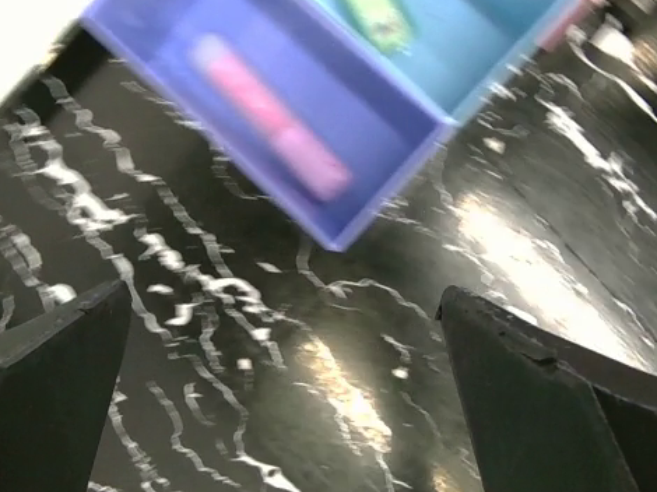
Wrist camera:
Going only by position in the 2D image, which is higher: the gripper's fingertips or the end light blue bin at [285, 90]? the end light blue bin at [285, 90]
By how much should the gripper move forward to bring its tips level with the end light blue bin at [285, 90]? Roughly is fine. approximately 7 inches
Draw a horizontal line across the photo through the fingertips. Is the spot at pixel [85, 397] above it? no
